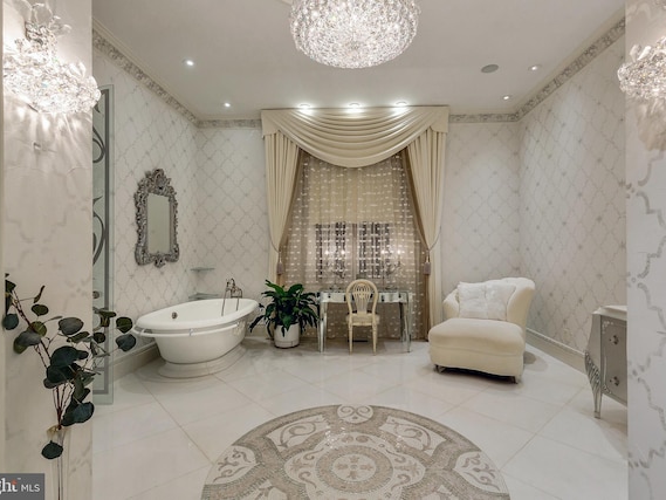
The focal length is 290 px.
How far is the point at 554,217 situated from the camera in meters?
3.32

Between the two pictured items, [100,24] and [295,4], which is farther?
[100,24]

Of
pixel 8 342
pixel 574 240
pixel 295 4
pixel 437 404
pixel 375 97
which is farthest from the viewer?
pixel 375 97

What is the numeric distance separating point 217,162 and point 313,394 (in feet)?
11.3

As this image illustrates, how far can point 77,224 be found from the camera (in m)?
1.13

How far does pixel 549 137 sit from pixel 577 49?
2.84ft

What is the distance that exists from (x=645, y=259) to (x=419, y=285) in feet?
10.8

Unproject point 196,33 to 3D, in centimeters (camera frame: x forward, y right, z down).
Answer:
(266, -123, -195)

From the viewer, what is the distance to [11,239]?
89 cm

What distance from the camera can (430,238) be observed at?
159 inches

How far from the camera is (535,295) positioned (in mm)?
3633

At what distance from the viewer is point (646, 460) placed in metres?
0.91

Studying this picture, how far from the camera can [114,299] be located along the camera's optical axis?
8.65 feet

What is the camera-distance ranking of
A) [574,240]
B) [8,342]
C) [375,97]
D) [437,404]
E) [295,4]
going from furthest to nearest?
[375,97], [574,240], [437,404], [295,4], [8,342]

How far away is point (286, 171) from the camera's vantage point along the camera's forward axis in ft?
13.6

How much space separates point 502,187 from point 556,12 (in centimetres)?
207

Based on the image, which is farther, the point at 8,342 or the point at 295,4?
the point at 295,4

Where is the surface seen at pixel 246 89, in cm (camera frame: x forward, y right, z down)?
(356, -104, -194)

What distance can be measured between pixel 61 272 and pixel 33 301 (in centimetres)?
14

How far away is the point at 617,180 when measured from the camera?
2.55 metres

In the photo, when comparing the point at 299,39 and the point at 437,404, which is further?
the point at 437,404

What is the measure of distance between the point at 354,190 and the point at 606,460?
3.54 metres

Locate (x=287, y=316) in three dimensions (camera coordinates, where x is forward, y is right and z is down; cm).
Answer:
(361, -56, 82)
